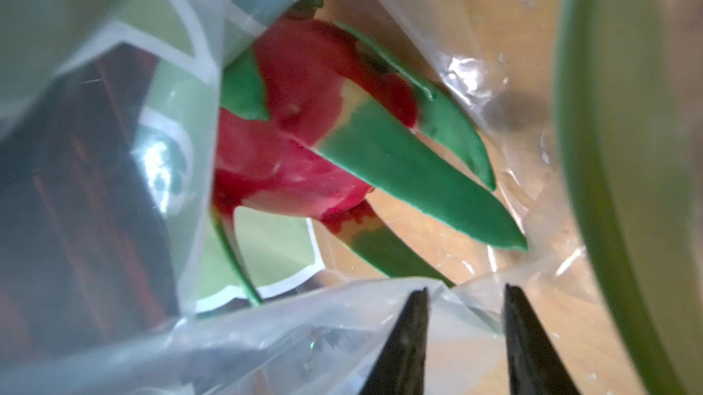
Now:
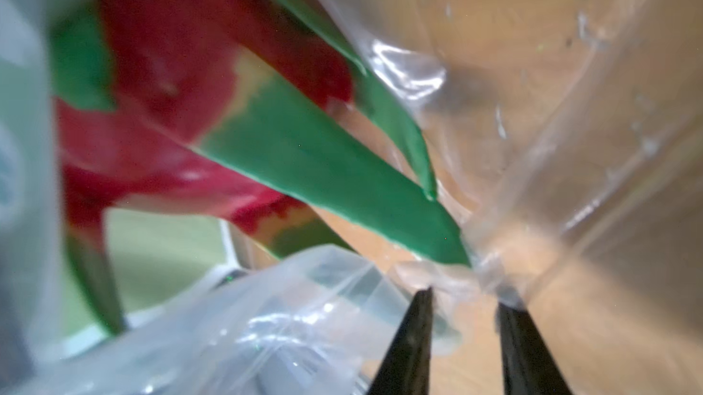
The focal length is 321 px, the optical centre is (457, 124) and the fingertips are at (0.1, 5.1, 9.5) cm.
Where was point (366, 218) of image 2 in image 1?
[436, 211]
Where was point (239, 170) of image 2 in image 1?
[344, 167]
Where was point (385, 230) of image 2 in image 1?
[452, 221]
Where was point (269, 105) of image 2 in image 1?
[365, 120]
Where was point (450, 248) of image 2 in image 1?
[508, 236]
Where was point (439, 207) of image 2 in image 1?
[497, 202]
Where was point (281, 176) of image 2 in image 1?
[373, 173]
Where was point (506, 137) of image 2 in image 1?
[553, 148]
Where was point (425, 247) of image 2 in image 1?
[483, 240]
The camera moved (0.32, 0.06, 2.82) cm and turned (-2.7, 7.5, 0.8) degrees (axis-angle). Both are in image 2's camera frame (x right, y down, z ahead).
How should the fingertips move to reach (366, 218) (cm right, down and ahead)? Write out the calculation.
Same point in image 1: (436, 211)
Lens distortion: small
Without the rotation = (436, 211) rotated by (2.7, -7.5, -0.8) degrees = (395, 197)
Shift in x = 395 - 366 = 29 px
Pixels from centre = 395 - 457 = -62 px
Depth = (focal length × move right - pixels from centre × move ahead) / shift = (321 × 0.32 - (-62) × 2.82) / 29 = (102.72 - (-174.84)) / 29 = 277.56 / 29 = 9.6 cm
Right of the camera ≈ -2.7 cm
Down from the camera ≈ 2.6 cm
From the fingertips = (right, down, depth) - fingertips = (-2.7, 2.6, 9.6) - (0.1, 5.1, 9.5) = (-2.8, -2.5, 0.1) cm
Would the fingertips close on that exact spot? no
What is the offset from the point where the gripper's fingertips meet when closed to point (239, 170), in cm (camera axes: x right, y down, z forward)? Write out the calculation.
Same point in image 1: (344, 167)
Lens distortion: small
Without the rotation = (344, 167) rotated by (2.7, -7.5, -0.8) degrees = (296, 156)
Shift in x = 296 - 239 = 57 px
Pixels from centre = 296 - 457 = -161 px
Depth = (focal length × move right - pixels from centre × move ahead) / shift = (321 × 0.32 - (-161) × 2.82) / 57 = (102.72 - (-454.02)) / 57 = 556.74 / 57 = 9.8 cm
Right of the camera = (x - centre x) × depth / focal length = (239 - 457) × 9.8 / 321 = -6.7 cm
Down from the camera = (y - centre y) × depth / focal length = (170 - 124) × 9.8 / 321 = 1.4 cm
From the fingertips = (right, down, depth) - fingertips = (-6.7, 1.4, 9.8) - (0.1, 5.1, 9.5) = (-6.8, -3.7, 0.3) cm
Would the fingertips close on that exact spot? no
